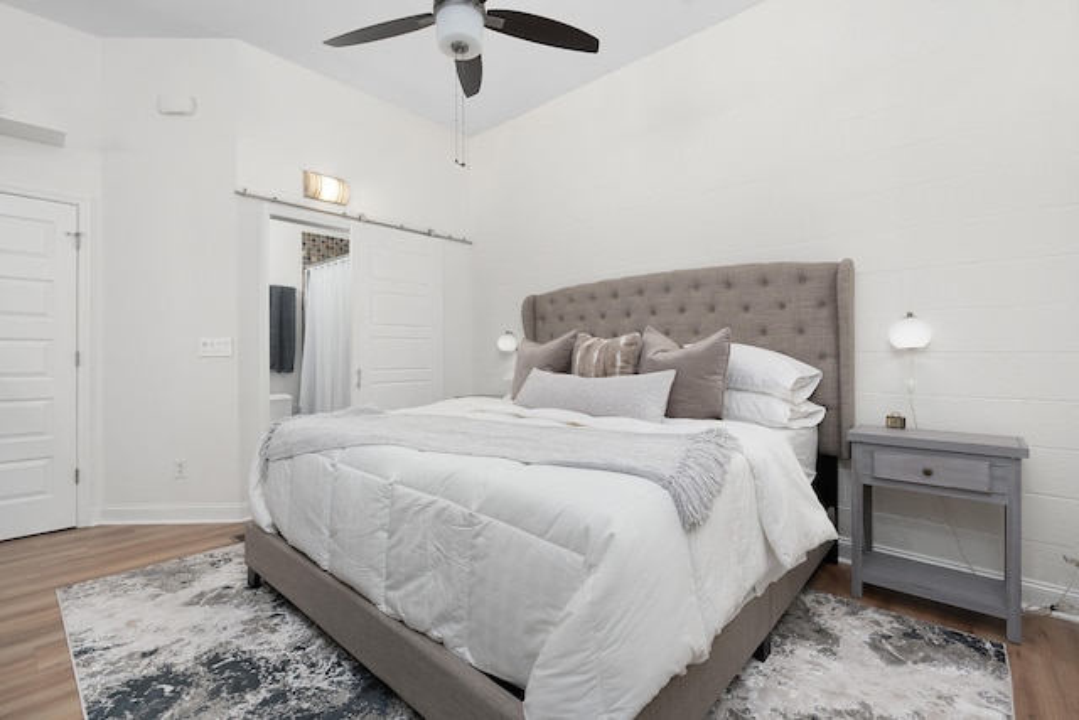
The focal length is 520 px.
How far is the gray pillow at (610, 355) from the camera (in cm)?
272.9
